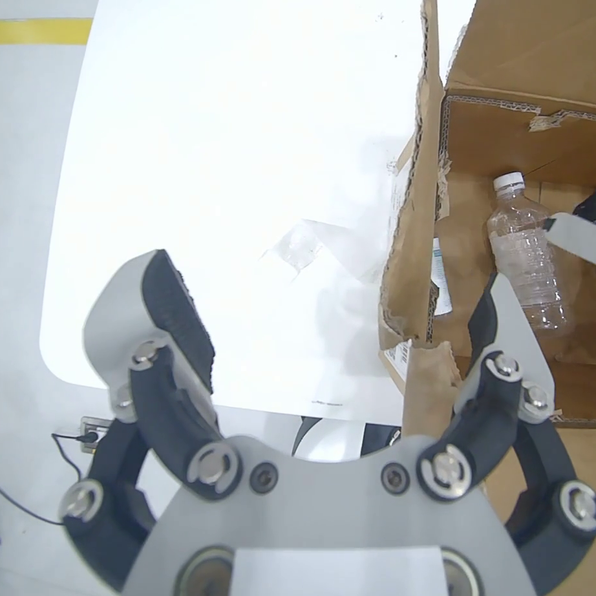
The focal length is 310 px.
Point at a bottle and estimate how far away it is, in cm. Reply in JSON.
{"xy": [523, 256], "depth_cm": 33.3}
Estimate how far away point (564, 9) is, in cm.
14.7
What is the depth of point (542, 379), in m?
0.086
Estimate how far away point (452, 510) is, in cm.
5.6
